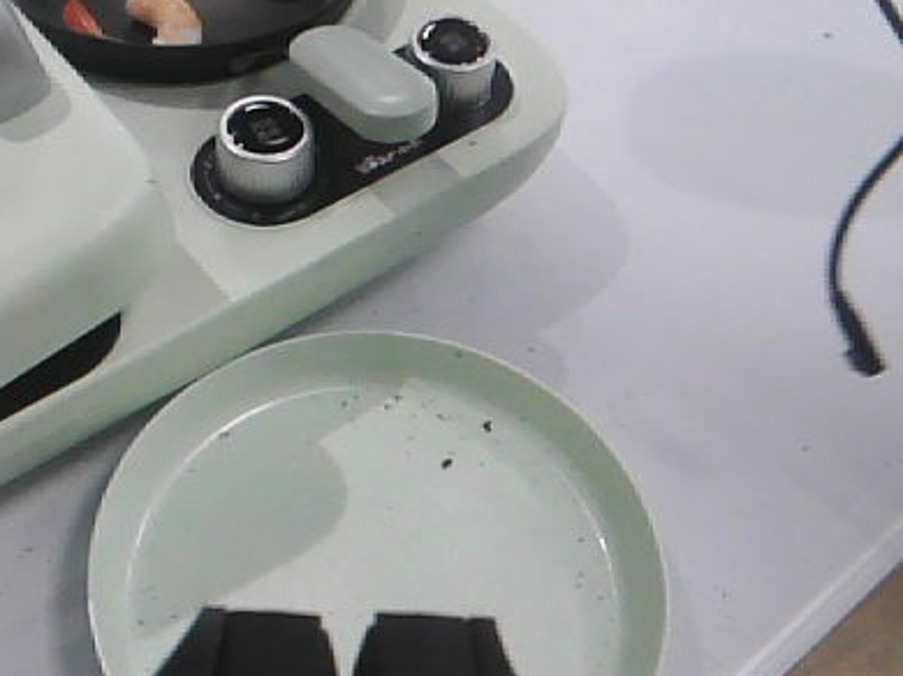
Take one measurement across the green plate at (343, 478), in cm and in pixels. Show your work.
True span ≈ 18.4 cm
Opposite edges: (107, 491), (662, 584)
Span in pixels = √((662 - 107)² + (584 - 491)²) = 563 px
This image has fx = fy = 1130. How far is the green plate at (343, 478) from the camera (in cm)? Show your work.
Depth = focal length × true span / span in pixels = 1130 × 18.4 / 563 = 36.9 cm
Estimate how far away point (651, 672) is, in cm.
35.2
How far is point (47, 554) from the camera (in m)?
0.381
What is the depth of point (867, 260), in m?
0.481
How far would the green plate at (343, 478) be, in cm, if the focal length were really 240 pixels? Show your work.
Depth = focal length × true span / span in pixels = 240 × 18.4 / 563 = 7.8 cm
